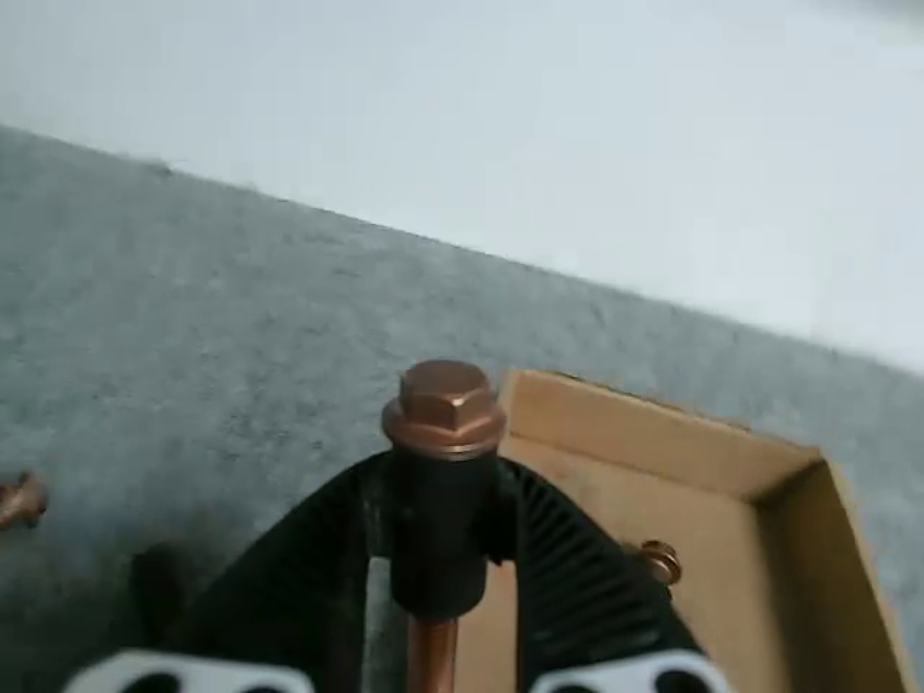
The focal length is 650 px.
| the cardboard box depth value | 11 in |
